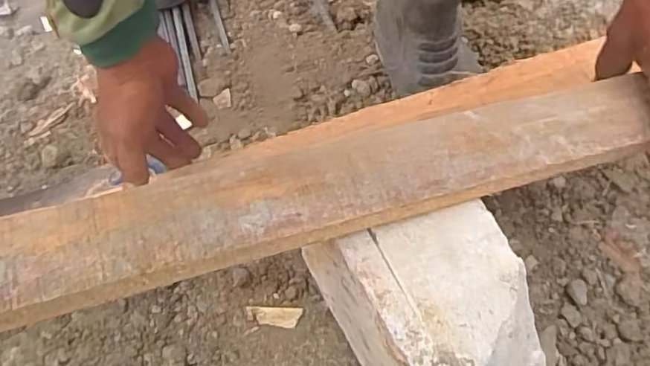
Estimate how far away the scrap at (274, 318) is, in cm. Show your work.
Edges: (246, 313), (302, 314)
Real size: about 5.6 cm
Size in the image = sqrt((302 - 246)^2 + (314 - 313)^2) = 56 px
Focal length: about 550 px
Distance = focal length * real size / size in the image = 550 * 5.6 / 56 = 55.0 cm
